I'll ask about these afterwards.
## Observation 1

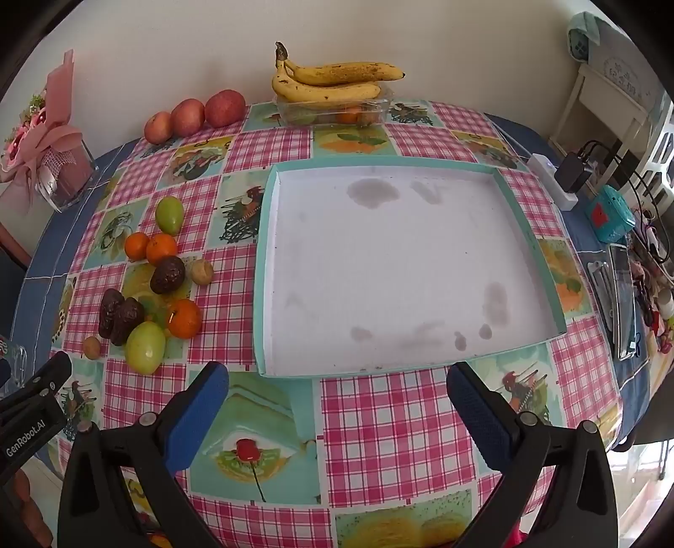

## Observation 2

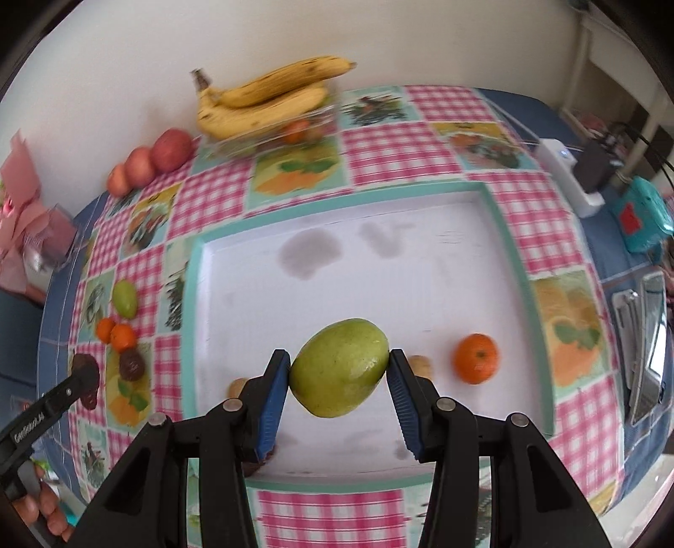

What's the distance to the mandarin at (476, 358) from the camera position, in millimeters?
153 mm

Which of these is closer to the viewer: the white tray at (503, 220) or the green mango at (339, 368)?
the green mango

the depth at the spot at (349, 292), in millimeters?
215 mm

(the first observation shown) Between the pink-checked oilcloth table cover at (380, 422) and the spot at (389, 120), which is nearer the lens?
the pink-checked oilcloth table cover at (380, 422)

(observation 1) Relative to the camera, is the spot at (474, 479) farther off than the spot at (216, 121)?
no

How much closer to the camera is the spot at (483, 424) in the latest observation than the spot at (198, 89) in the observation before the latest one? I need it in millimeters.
288 mm

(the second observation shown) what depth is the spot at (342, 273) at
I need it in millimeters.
222 mm

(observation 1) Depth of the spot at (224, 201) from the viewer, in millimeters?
288 mm

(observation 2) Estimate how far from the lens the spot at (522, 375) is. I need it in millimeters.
164 mm

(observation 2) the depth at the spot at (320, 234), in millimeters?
239 mm

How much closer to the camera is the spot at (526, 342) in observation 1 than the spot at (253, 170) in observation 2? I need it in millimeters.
89 mm

